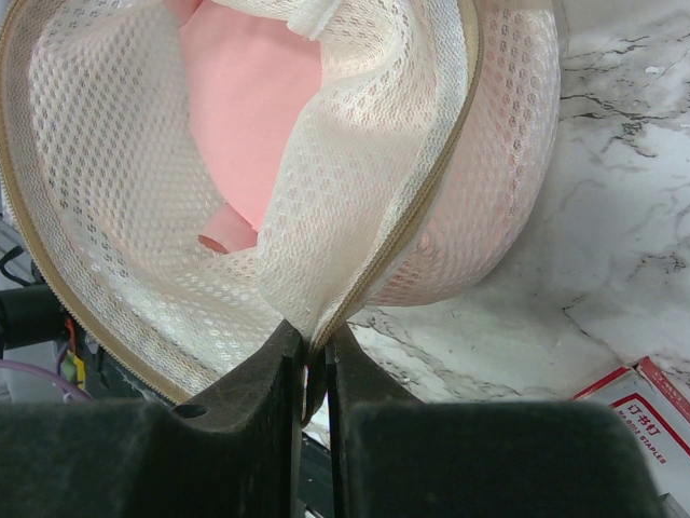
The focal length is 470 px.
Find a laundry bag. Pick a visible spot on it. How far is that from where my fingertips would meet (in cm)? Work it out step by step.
Where the fingertips would meet: at (314, 320), depth ~ 14.9 cm
Laundry bag: at (413, 148), depth ~ 11.0 cm
Forward = object depth - fingertip depth = 11.0 - 14.9 = -3.9 cm
Right of the fingertips ~ 2.5 cm
Down from the fingertips ~ -4.5 cm
Distance = sqrt(forward**2 + right**2 + down**2) = sqrt((-3.9)**2 + 2.5**2 + (-4.5)**2) = 6.5 cm
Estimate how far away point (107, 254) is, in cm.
16.2
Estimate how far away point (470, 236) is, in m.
0.14
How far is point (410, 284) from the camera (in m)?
0.14
